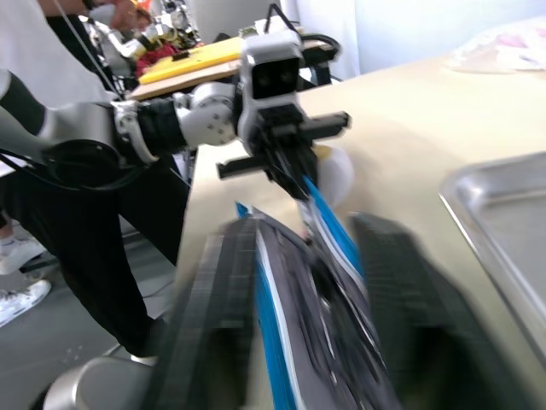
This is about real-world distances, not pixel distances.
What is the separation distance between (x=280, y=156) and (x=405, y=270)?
201mm

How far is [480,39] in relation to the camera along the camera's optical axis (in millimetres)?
599

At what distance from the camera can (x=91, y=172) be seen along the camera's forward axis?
35.5cm

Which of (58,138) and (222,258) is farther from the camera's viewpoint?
(58,138)

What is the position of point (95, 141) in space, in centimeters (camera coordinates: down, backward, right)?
(-5.9, -33.1, -17.5)

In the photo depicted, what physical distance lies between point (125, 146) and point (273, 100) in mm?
173

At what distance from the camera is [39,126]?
0.319m

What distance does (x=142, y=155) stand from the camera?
0.360 meters

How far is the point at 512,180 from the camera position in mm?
283

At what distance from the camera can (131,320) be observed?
2.984ft

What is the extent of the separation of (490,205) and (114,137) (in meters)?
0.356

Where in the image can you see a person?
(81, 248)

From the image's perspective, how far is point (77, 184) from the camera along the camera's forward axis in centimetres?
36.5

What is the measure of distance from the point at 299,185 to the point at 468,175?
16.6cm

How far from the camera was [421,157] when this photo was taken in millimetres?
366

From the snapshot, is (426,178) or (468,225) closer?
(468,225)

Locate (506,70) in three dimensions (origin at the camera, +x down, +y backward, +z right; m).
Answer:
(-0.211, -0.534, 0.378)

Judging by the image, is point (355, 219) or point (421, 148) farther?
point (421, 148)
